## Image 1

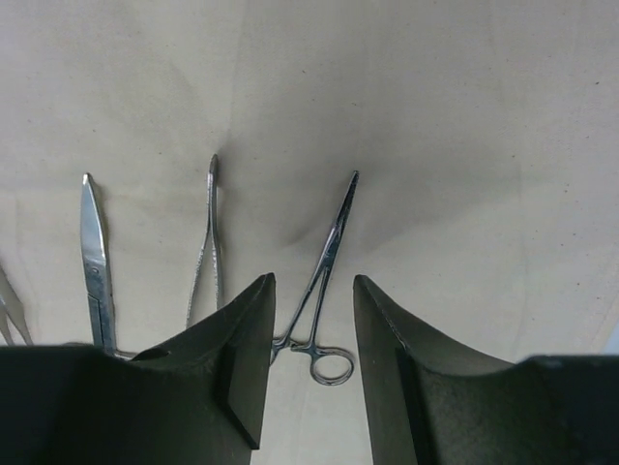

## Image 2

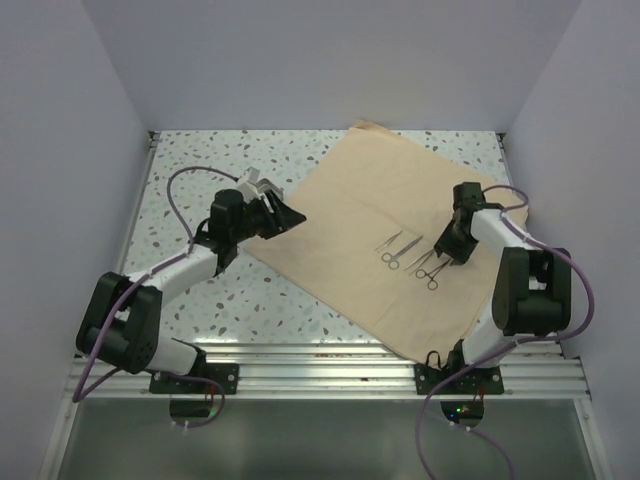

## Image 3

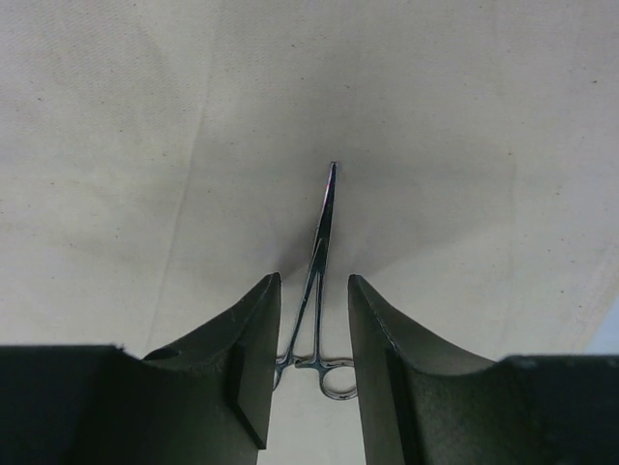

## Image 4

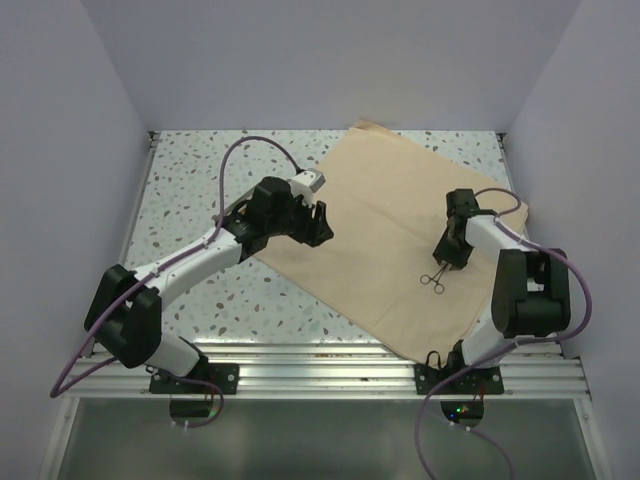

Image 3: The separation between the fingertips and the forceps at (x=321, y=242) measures 1.7 cm.
